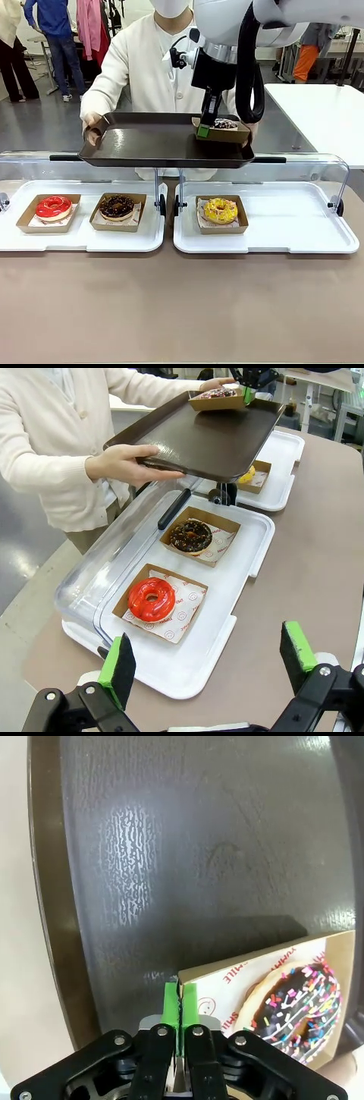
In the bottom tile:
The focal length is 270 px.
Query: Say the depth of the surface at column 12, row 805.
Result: approx. 35.9 centimetres
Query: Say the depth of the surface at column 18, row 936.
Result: approx. 39.1 centimetres
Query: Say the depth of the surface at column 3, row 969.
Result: approx. 39.5 centimetres
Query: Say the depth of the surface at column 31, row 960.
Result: approx. 40.0 centimetres
